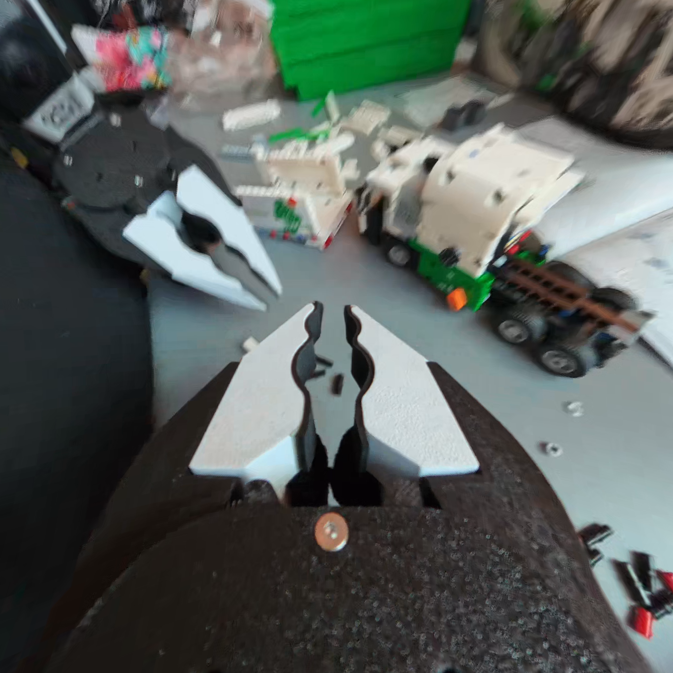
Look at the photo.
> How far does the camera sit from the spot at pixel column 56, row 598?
13.6 cm
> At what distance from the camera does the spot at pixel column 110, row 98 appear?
75.7 cm
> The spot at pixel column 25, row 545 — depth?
12.8 cm
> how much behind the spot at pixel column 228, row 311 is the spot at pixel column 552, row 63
9.3 cm
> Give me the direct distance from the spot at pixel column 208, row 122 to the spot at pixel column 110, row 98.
56.9 cm
